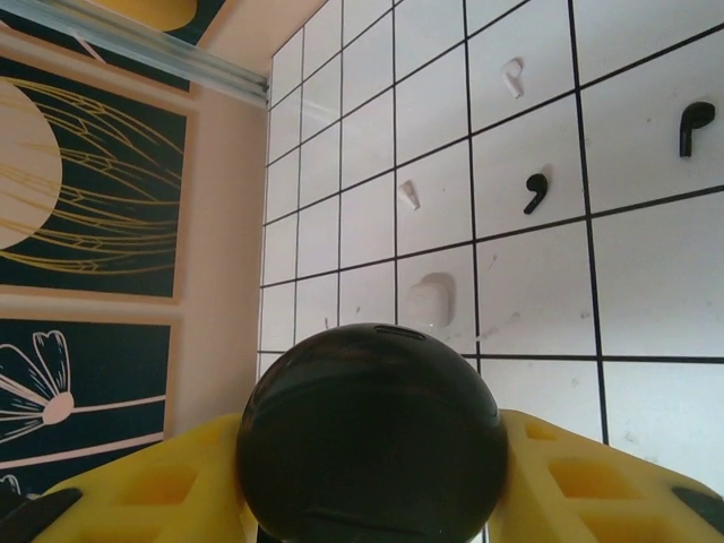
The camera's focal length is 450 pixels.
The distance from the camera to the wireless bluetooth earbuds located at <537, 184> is 34.8cm.
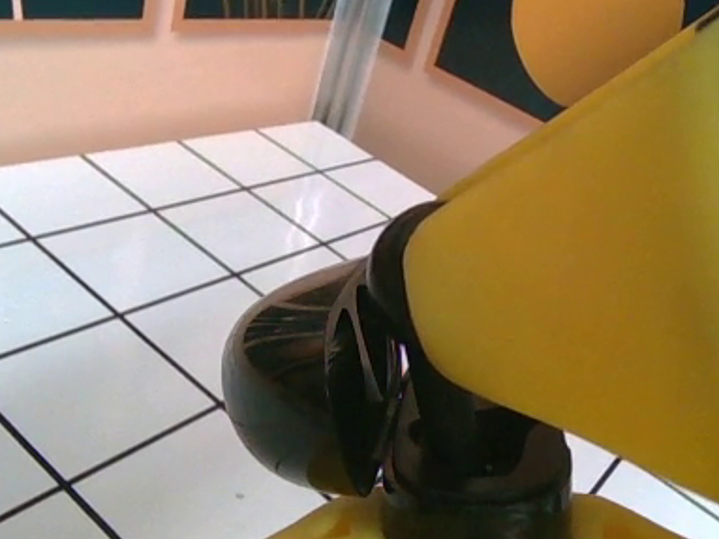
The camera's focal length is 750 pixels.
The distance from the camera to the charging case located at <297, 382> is 7.3cm.
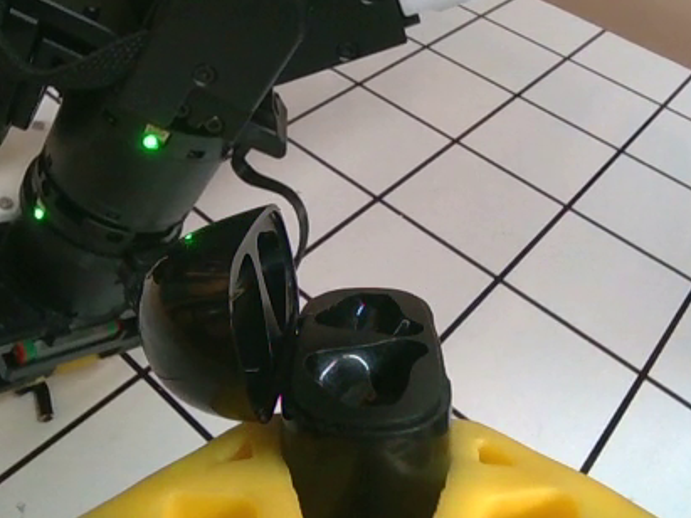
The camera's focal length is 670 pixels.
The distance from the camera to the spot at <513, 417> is 36.2cm.
